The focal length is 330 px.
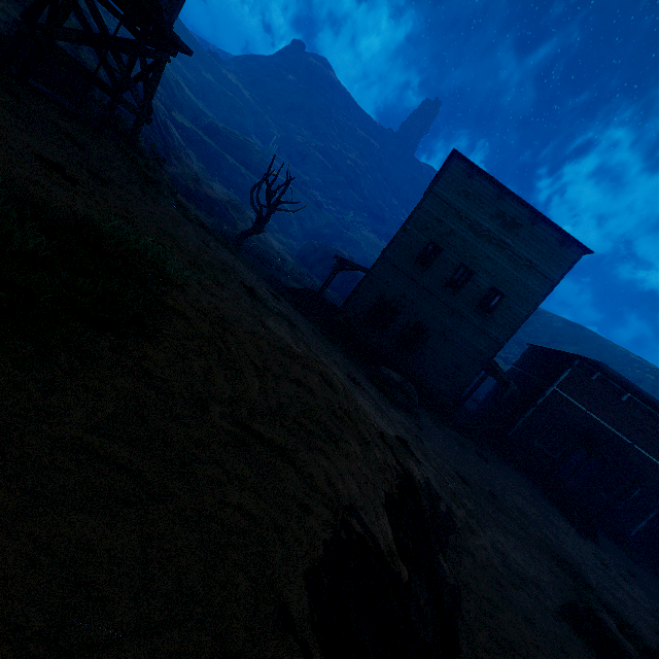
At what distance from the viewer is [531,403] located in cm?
1938

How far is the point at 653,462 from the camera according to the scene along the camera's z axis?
58.0 ft

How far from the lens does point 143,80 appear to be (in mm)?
10570

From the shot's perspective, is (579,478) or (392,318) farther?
(579,478)

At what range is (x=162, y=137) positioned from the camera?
29812 mm

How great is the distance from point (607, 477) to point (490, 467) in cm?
858

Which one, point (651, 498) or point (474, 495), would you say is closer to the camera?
point (474, 495)

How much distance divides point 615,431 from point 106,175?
2504cm

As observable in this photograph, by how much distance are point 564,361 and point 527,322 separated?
53929mm

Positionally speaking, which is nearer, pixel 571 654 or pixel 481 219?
pixel 571 654

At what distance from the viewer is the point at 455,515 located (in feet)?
25.5

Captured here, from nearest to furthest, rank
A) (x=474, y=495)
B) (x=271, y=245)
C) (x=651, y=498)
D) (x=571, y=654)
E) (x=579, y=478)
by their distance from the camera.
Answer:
(x=571, y=654) < (x=474, y=495) < (x=651, y=498) < (x=579, y=478) < (x=271, y=245)

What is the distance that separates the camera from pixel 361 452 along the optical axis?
9.37 feet

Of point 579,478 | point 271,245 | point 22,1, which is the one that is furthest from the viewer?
point 271,245

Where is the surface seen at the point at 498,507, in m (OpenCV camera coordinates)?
(5.93, 6.22, 11.54)

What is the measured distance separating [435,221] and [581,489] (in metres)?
17.1

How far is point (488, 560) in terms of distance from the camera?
765 cm

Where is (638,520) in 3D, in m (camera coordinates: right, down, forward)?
(16.86, 10.41, 17.95)

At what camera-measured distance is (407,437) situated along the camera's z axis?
32.6 feet

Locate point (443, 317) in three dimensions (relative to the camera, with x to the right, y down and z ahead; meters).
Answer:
(6.04, -0.63, 17.50)

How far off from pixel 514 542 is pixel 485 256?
41.1 ft

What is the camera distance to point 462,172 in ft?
53.8

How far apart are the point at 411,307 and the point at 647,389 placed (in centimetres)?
5565
